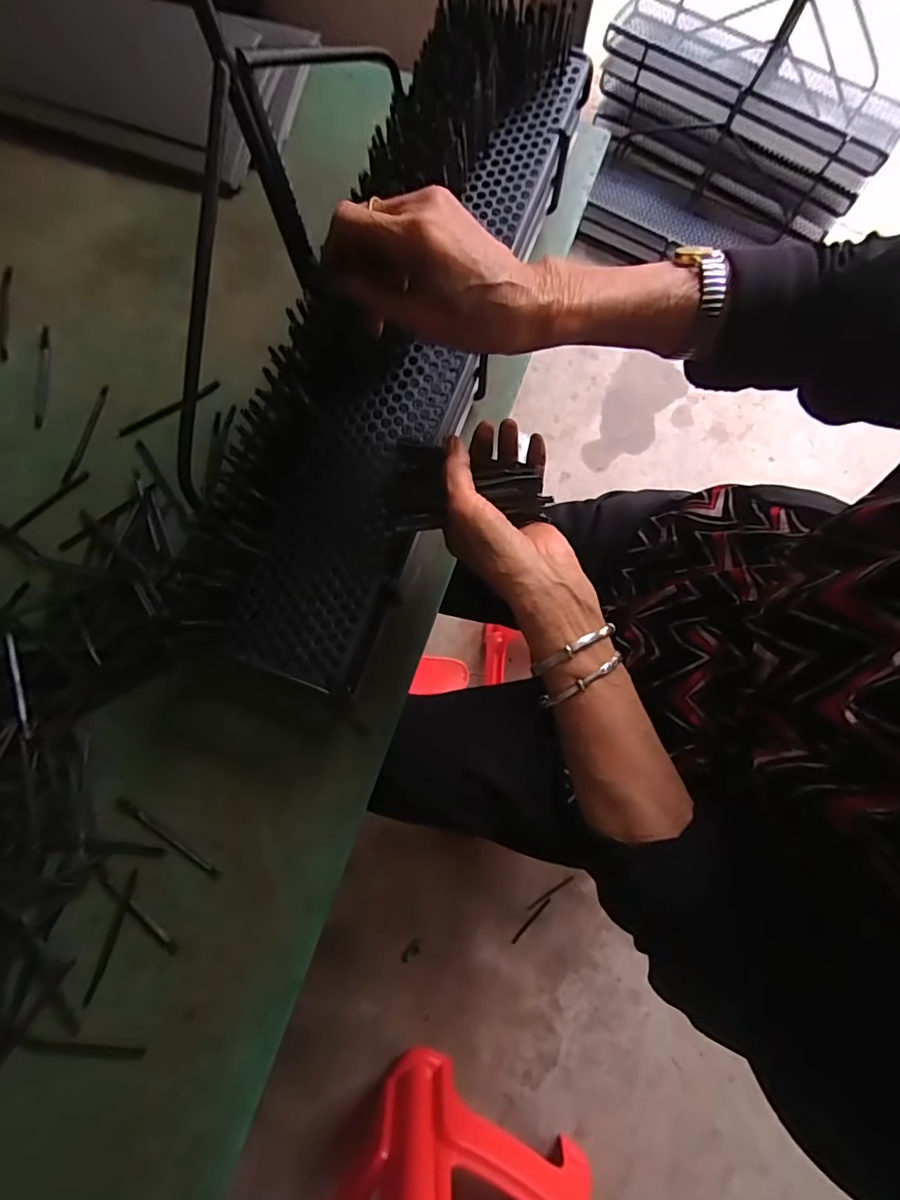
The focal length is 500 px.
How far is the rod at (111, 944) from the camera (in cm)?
39.9
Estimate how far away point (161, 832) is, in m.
0.413
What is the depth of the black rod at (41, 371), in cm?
50.0
